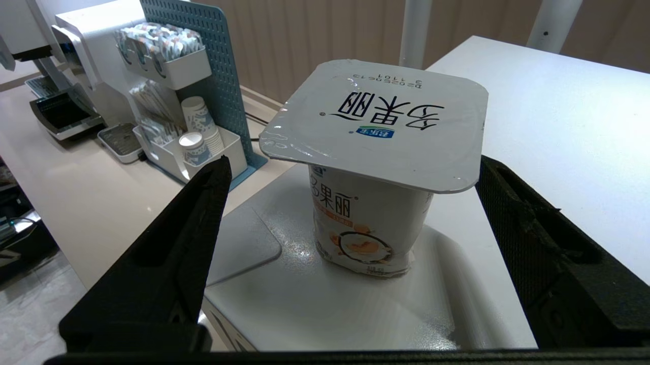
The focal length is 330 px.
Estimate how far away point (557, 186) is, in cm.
16.1
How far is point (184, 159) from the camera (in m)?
0.804
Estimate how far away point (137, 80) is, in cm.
86.9
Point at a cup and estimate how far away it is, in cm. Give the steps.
Position in the image: (199, 120)
Endpoints: (188, 97), (206, 136)
Apparent span = √((206 − 188)² + (136 − 97)²) = 43 px
Real span ≈ 10.2 cm
Distance = focal length × real span ÷ apparent span = 330 × 10.2 ÷ 43 = 78.3 cm
